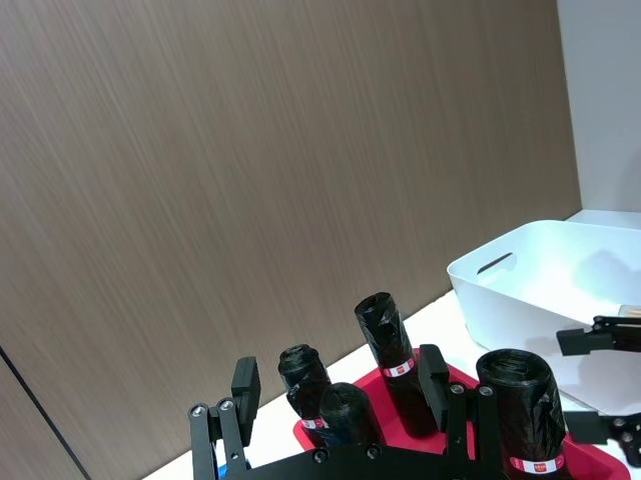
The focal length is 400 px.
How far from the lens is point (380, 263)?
63.7 cm

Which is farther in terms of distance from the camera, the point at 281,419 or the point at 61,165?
the point at 281,419

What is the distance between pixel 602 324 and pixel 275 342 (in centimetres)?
40.8

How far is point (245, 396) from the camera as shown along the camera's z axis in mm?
164

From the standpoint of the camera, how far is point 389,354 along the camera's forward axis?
1.325 feet

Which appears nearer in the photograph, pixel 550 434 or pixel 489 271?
pixel 550 434

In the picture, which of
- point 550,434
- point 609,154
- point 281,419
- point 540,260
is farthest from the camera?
point 609,154

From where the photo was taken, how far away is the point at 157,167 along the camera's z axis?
47.7 cm

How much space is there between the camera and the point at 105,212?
458 mm

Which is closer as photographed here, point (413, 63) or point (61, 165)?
point (61, 165)

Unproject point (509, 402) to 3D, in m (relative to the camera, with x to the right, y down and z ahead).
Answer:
(0.124, 0.112, 0.260)

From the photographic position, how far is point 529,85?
28.89 inches

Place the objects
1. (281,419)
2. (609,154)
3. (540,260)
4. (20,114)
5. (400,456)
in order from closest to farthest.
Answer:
(400,456) < (20,114) < (281,419) < (540,260) < (609,154)

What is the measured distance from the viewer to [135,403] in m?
0.497

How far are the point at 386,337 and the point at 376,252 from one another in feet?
0.807

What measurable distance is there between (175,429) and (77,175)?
13.68 inches

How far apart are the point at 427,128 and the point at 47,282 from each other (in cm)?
57.0

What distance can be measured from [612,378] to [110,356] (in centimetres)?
54.3

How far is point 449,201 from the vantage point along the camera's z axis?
2.245ft

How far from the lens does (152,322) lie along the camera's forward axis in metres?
0.495

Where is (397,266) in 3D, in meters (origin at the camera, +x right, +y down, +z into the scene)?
(0.123, 0.052, 0.653)

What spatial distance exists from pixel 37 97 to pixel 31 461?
0.413 meters

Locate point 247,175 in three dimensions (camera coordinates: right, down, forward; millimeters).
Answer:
(-99, -79, 525)
